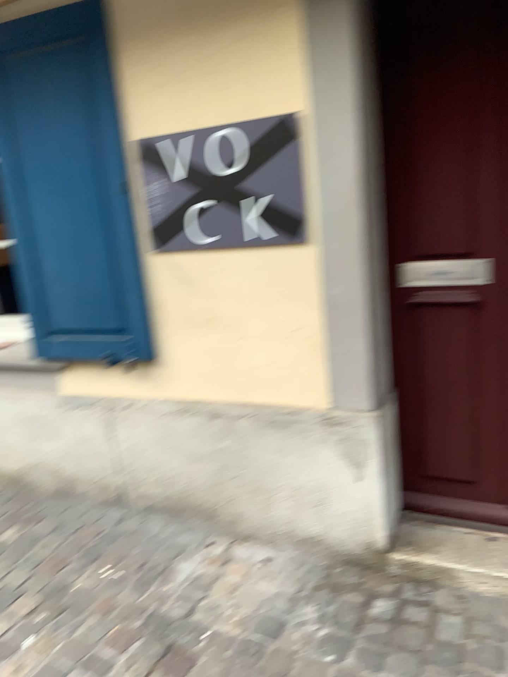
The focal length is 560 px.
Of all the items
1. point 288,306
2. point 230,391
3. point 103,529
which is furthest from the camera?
point 103,529

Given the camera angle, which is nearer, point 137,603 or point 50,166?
point 137,603

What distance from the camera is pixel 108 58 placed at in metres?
1.90

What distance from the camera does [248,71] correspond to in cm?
172

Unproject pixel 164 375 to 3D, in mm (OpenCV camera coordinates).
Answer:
(-348, 149, 2162)

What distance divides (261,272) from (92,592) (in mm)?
1272

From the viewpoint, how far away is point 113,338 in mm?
2170

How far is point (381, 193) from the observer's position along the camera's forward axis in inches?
73.5

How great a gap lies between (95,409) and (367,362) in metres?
1.17

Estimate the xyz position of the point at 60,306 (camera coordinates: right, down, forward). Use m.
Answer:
(-0.77, -0.12, 2.23)

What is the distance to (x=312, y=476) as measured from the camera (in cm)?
199

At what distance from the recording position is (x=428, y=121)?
173cm

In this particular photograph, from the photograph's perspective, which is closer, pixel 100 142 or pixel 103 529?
pixel 100 142

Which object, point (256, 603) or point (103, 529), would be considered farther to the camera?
point (103, 529)

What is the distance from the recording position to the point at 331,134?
1.67m

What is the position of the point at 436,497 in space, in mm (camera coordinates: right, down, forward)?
(669, 593, 2082)

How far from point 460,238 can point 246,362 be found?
0.82m

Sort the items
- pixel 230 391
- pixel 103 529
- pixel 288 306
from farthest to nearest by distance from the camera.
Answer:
pixel 103 529
pixel 230 391
pixel 288 306

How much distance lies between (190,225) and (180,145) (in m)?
0.26

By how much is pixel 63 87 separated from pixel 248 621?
6.27ft

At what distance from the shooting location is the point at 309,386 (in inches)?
75.4

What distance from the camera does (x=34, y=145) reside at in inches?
82.3

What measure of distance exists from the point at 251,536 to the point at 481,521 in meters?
0.84
